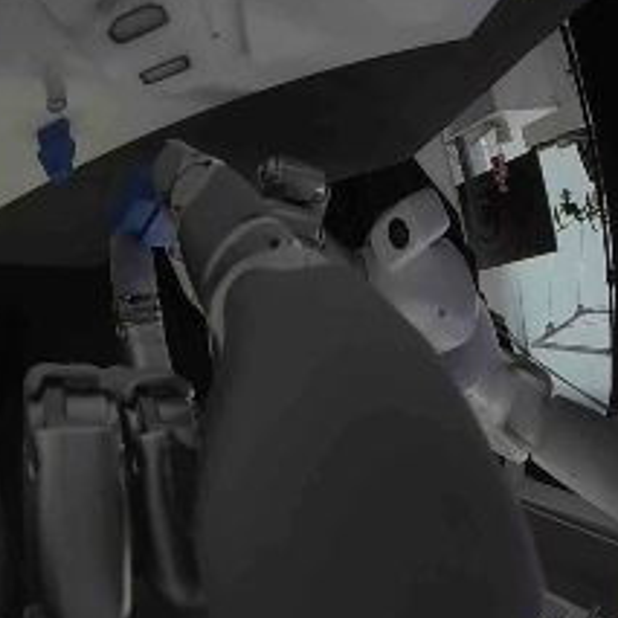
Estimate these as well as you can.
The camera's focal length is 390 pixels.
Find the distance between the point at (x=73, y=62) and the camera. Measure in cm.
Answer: about 14.1 cm
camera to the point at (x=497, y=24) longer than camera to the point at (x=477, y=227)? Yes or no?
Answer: no
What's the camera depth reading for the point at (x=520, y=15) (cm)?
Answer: about 24.3 cm
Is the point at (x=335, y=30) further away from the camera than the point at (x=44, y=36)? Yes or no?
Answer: yes
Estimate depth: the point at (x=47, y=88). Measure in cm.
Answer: about 13.7 cm
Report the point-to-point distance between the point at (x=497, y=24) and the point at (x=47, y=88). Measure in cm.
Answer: about 29.7 cm
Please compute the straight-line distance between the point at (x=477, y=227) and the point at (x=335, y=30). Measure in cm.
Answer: about 166.0 cm
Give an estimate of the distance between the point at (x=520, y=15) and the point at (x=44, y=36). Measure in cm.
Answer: about 30.4 cm
